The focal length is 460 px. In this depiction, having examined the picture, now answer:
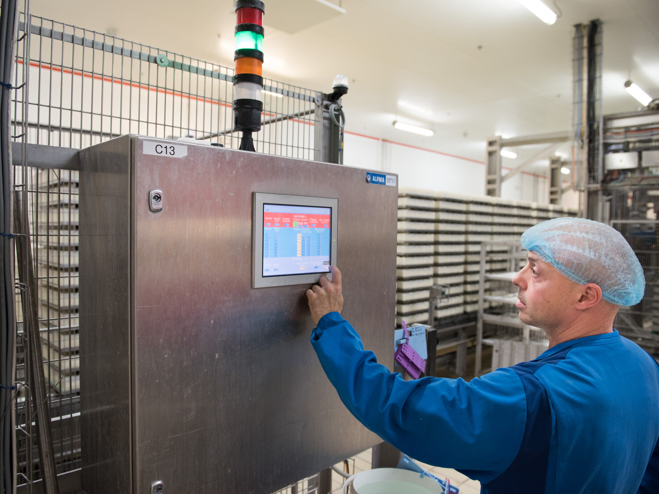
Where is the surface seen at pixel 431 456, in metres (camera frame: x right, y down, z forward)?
(0.25, 0.51, 1.13)

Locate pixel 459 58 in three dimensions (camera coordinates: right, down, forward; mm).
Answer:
(1957, -2831, 7001)

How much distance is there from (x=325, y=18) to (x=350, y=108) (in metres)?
5.42

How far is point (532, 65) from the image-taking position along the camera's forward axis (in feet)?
23.9

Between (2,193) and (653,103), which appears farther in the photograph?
(653,103)

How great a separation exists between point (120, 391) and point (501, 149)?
7.91 meters

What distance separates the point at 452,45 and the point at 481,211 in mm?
2419

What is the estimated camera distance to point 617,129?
232 inches

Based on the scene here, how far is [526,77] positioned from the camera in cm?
785

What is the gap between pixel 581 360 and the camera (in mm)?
1116

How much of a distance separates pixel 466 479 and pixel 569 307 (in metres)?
2.60

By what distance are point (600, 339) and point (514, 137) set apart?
24.1ft

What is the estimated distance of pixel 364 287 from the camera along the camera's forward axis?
171 centimetres

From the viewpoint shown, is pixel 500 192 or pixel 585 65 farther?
pixel 500 192

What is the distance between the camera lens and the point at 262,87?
1.60 meters

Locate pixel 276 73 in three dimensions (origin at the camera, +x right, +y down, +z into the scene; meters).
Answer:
(-0.89, -2.90, 7.68)

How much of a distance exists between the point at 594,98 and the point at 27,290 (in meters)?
6.68

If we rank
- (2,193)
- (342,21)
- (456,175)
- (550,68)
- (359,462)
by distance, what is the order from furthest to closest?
1. (456,175)
2. (550,68)
3. (342,21)
4. (359,462)
5. (2,193)

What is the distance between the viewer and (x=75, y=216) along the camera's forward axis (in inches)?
104

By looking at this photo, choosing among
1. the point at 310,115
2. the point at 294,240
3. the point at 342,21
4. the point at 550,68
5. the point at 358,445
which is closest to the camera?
the point at 294,240

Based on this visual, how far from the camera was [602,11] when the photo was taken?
18.2 feet

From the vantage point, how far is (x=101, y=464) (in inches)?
51.4

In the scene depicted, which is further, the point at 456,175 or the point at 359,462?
the point at 456,175
